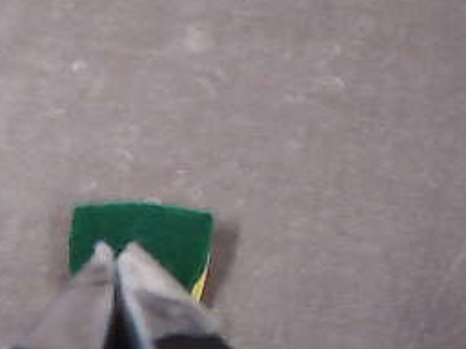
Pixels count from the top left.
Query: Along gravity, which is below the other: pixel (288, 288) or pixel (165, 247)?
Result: pixel (288, 288)
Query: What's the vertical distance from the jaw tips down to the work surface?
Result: approximately 22.8 cm
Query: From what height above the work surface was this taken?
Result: approximately 34.2 cm
